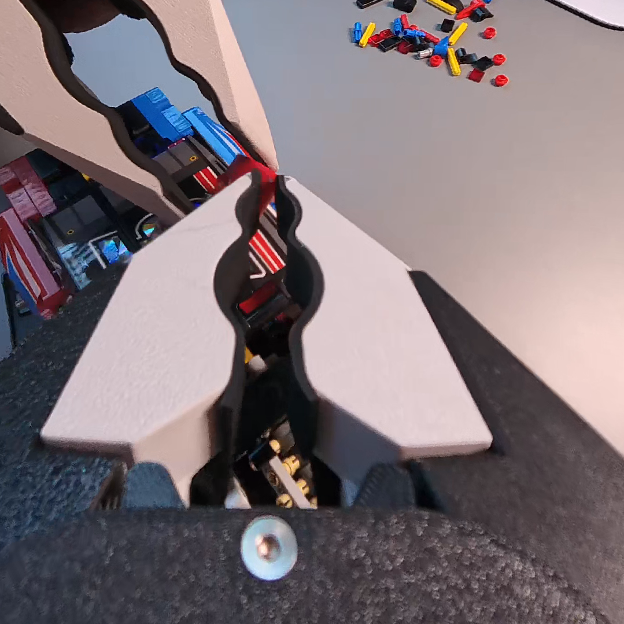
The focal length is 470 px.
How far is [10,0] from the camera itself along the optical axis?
0.363 ft

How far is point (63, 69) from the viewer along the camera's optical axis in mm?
127

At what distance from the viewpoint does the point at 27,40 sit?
116mm

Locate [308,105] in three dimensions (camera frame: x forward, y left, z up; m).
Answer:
(0.279, 0.003, 0.133)

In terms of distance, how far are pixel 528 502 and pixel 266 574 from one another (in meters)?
0.033

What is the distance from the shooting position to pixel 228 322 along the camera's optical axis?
8.3 centimetres

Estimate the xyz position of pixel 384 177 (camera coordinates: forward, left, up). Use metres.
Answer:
(0.264, -0.041, 0.080)

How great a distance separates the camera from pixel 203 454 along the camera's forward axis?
0.250 ft

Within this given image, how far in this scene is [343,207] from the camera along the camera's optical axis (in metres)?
0.256

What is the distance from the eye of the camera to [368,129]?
0.903ft

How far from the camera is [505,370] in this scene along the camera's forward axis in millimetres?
80

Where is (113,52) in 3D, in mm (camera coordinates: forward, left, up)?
(285, 139, 181)

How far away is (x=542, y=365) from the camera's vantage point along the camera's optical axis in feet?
0.772
